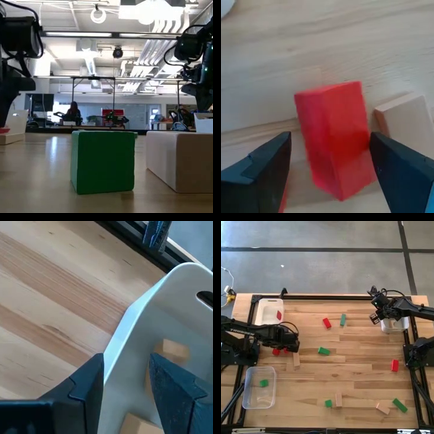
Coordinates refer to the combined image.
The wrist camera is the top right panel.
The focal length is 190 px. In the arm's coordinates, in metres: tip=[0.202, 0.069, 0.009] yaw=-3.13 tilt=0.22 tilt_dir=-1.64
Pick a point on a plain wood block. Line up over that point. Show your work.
Plain wood block: pixel (408, 128)
Spot straight below the gripper: (334, 141)
Gap right in the image ~ 0.048 m
Gap up in the image ~ 0.004 m
Image right, in the arm's axes = (cos(yaw), sin(yaw)) = (cos(-3.13), sin(-3.13)) = (-1.000, -0.012)
Image up, in the arm's axes = (-sin(yaw), cos(yaw)) = (0.012, -1.000)
Move = gap right * image right + gap up * image up = 0.048 * (-1.000, -0.012) + 0.004 * (0.012, -1.000) = (-0.048, -0.005) m
New position = tip + move = (0.202, 0.069) + (-0.048, -0.005) = (0.154, 0.064) m
Length of the move = sqrt((-0.048)**2 + (-0.005)**2) = 0.048 m
Already lined up (within 0.02 m)? 0.048 >= 0.02, so no
